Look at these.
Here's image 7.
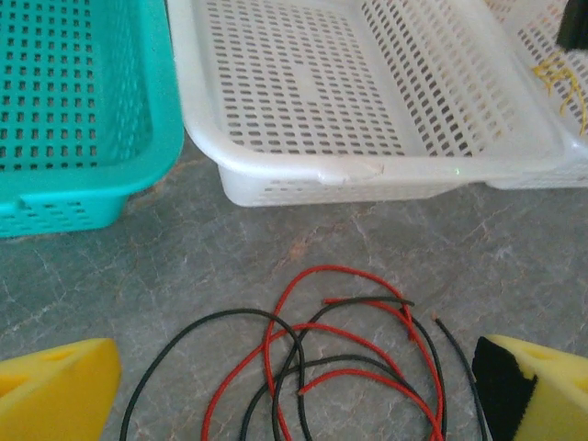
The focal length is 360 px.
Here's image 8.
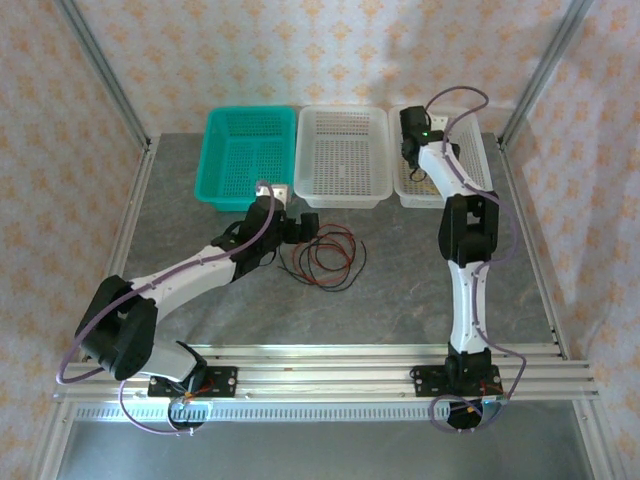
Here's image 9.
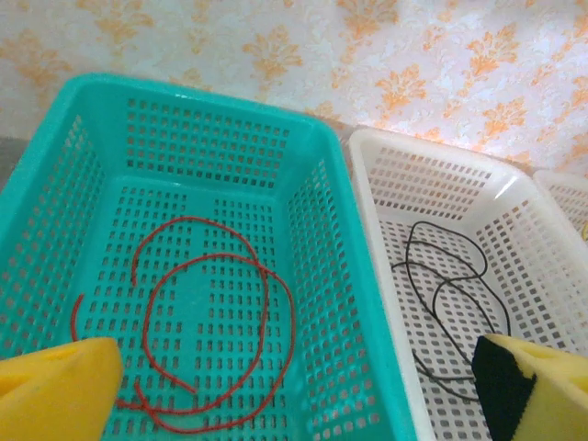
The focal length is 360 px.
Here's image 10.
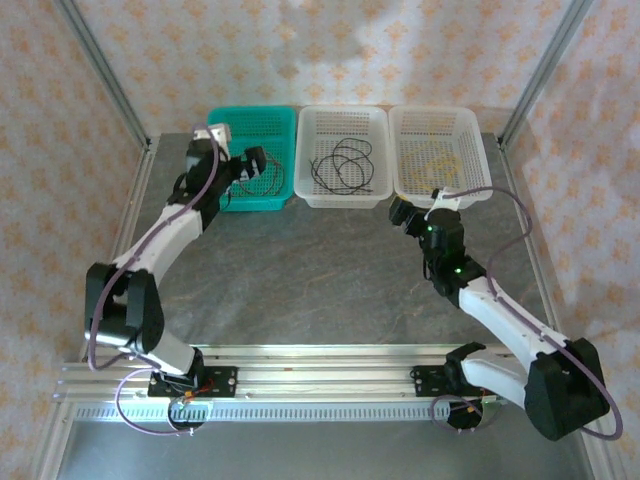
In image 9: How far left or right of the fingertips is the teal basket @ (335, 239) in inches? 1.4 right
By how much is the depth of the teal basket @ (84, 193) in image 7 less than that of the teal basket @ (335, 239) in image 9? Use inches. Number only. 7.3
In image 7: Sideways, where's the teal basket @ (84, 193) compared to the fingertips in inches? 3.2 left
